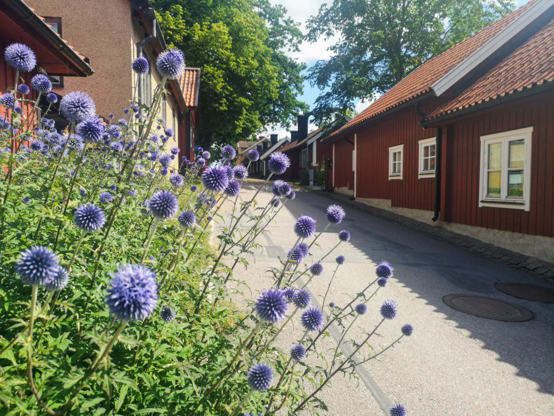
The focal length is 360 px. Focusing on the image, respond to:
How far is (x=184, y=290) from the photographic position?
2.22m

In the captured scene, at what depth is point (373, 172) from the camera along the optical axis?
15.7 m

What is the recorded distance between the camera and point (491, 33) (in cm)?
1212

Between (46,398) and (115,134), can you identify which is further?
(115,134)

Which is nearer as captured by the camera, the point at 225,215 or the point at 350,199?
the point at 225,215

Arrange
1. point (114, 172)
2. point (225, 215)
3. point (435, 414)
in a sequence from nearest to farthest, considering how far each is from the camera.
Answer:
point (114, 172) < point (435, 414) < point (225, 215)

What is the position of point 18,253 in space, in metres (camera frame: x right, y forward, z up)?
(-1.64, 2.30, -0.29)

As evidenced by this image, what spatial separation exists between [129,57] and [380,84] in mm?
18677

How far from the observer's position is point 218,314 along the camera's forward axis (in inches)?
111

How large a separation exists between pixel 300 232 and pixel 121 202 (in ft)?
4.45

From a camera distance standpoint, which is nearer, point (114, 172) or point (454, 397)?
point (114, 172)

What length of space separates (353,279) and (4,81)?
6.69 metres

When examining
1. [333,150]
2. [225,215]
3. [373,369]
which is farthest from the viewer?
[333,150]

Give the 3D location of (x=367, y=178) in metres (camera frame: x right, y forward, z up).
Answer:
(4.06, 16.31, 1.32)

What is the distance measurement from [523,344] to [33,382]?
476 centimetres

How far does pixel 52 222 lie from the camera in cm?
252

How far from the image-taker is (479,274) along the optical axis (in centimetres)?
675

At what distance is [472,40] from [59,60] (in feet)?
44.4

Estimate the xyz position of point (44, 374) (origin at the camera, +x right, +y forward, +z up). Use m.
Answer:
(-1.04, 1.62, -0.74)

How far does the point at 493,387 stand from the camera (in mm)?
3346

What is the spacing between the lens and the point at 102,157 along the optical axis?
4.29m

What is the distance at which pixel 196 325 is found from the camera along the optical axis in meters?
2.52

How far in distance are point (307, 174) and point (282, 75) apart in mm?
10992
